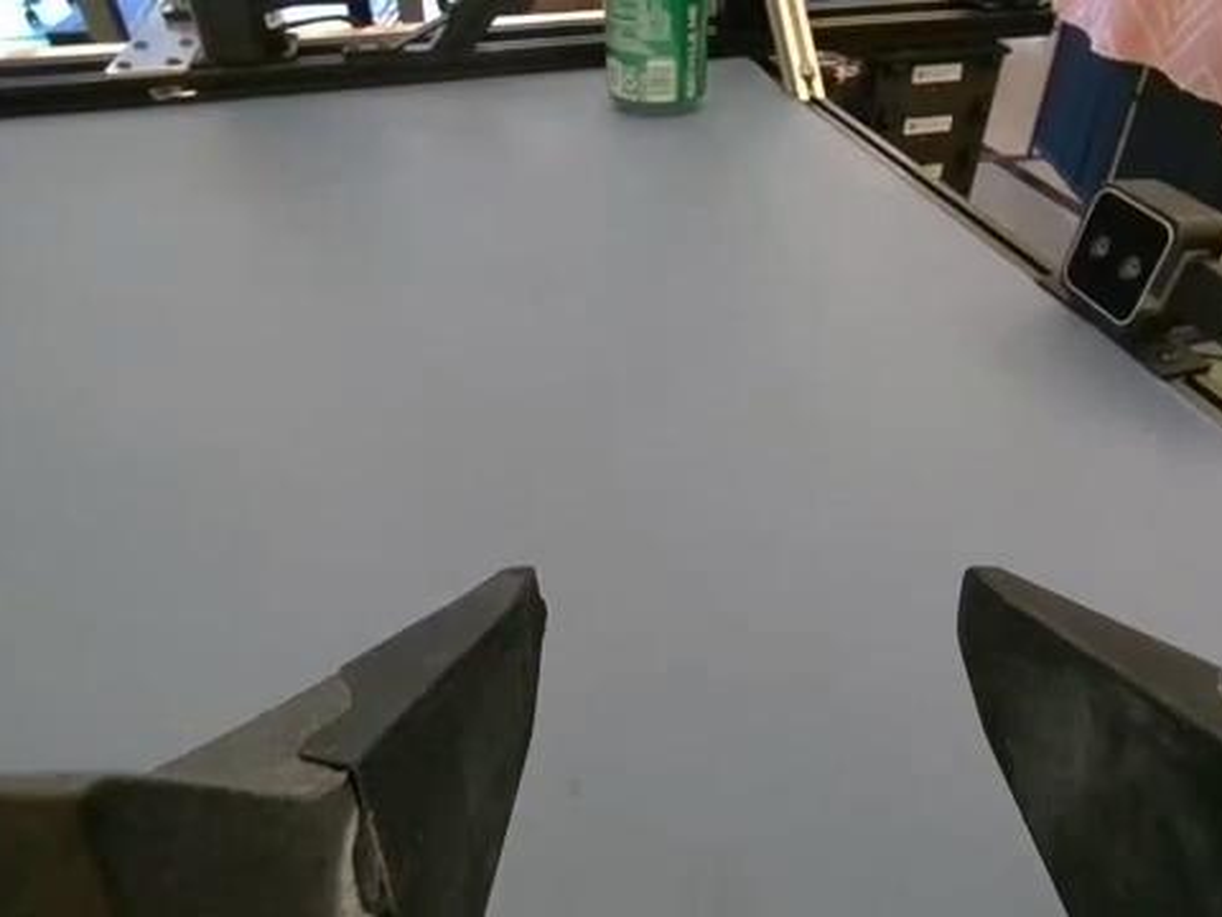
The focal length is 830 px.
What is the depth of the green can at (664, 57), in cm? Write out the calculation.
Actual size ≈ 6.3 cm
Edges: (607, 57), (706, 57)
Size in the image = 706 - 607 = 99 px
Distance from the camera = focal length × actual size / size in the image = 830 × 6.3 / 99 = 52.8 cm
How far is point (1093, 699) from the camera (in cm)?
7.7
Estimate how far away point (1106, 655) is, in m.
0.077
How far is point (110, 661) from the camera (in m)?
0.211
